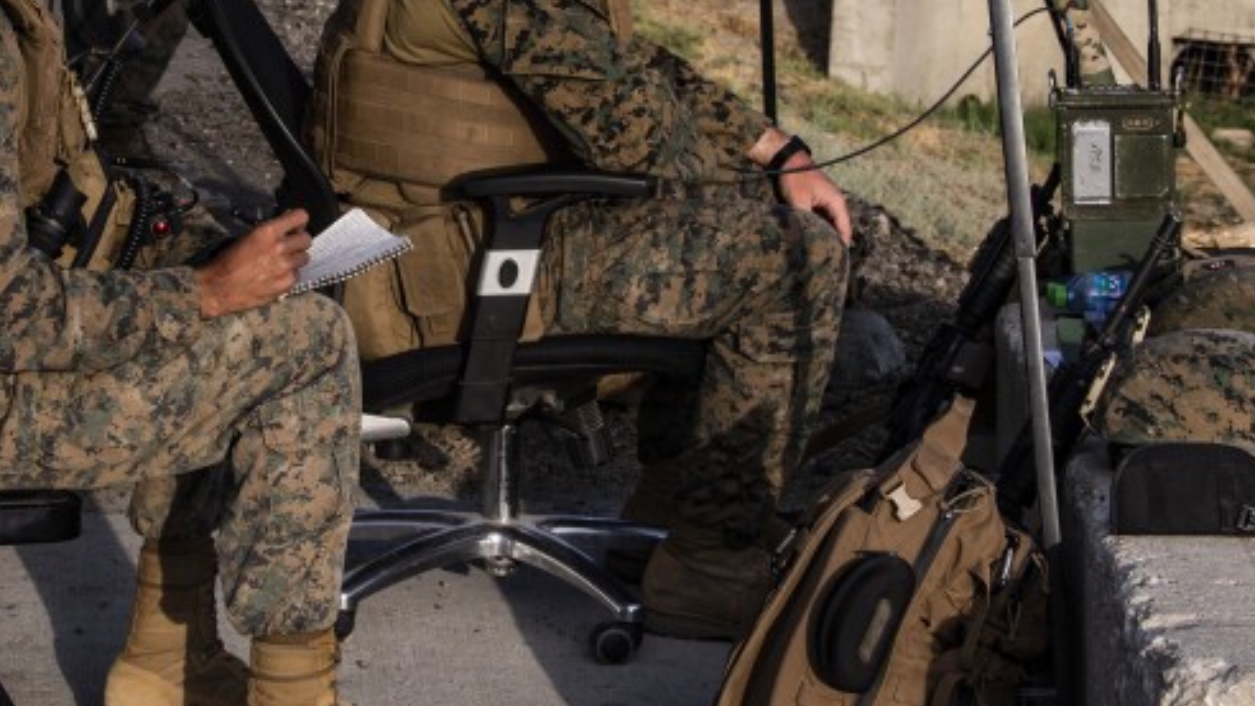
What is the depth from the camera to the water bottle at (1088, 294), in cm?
489.1
